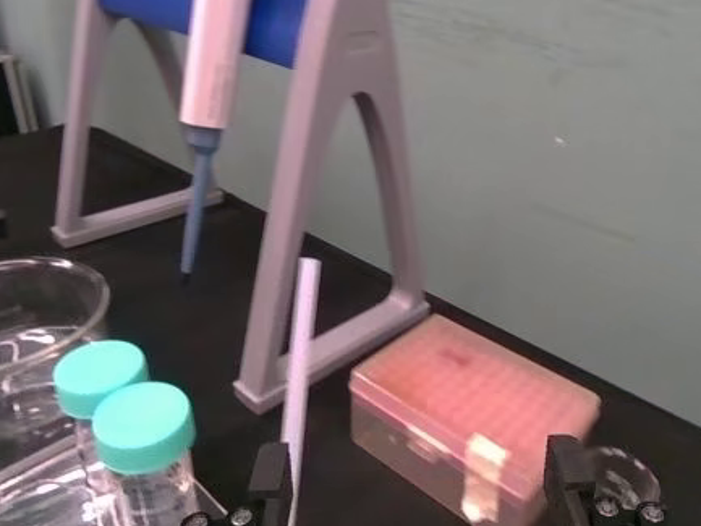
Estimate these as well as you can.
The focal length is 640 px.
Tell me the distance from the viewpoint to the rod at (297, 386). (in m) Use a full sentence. The range from the camera to the rod at (297, 386) is 0.238 meters.
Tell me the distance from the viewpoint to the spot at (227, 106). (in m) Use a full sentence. The range from the camera to the spot at (227, 106) is 0.389 meters.
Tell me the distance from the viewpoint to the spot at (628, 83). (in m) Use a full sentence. The range from the camera to the spot at (628, 83) is 0.615 meters.
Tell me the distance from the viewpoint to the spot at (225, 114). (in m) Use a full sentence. The range from the camera to the spot at (225, 114) is 0.389 meters.
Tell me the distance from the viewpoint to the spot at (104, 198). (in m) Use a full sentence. The range from the camera to the spot at (104, 198) is 0.680 meters.
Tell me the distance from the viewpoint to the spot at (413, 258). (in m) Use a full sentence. The range from the camera to the spot at (413, 258) is 0.467 meters.
